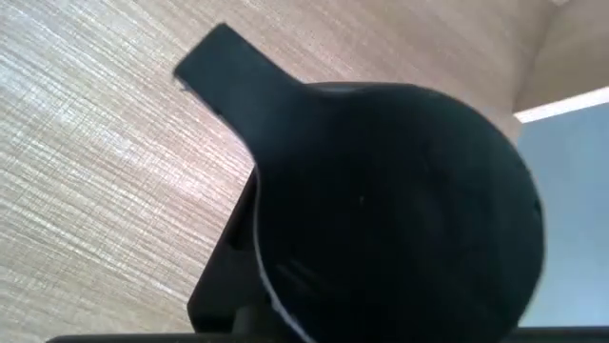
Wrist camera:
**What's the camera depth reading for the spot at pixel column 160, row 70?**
Approx. 7.9 inches.

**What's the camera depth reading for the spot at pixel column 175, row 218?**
Approx. 7.6 inches.

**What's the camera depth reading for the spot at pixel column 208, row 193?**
Approx. 8.0 inches.

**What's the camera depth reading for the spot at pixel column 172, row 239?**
Approx. 7.6 inches.

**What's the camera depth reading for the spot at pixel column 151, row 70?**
Approx. 7.8 inches.

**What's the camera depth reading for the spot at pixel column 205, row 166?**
Approx. 8.0 inches.

